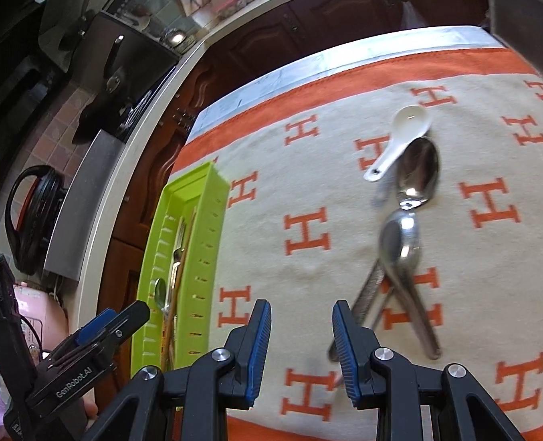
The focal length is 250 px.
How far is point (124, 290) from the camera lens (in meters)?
0.451

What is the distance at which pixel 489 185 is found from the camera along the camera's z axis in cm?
14.9

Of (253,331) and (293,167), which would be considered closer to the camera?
(253,331)

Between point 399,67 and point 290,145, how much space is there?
0.201 meters

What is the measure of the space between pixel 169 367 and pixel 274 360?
0.171 m

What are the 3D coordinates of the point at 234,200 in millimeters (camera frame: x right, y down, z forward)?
(-49, -27, 323)

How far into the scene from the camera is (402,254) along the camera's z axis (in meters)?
0.150

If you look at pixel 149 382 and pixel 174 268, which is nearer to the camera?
pixel 149 382

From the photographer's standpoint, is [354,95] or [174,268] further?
[174,268]

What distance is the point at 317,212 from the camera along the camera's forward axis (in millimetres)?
241

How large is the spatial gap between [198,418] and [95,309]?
0.468 m

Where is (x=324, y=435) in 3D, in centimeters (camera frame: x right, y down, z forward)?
(3.8, 17.5, 14.0)

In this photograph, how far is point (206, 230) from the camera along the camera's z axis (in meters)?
0.288

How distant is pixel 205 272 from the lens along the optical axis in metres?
0.275

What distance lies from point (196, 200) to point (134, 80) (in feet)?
2.443

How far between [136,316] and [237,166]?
0.251 meters

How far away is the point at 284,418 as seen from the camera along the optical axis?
16.6cm

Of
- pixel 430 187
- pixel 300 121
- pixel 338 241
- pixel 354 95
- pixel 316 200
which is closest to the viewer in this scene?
pixel 430 187

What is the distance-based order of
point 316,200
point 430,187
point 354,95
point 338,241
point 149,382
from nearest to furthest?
point 149,382 < point 430,187 < point 338,241 < point 316,200 < point 354,95

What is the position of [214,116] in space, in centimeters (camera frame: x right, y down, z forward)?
(-13.3, -23.5, 51.1)

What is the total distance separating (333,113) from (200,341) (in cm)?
31.9

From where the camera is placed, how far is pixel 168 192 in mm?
376

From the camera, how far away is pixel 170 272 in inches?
13.32
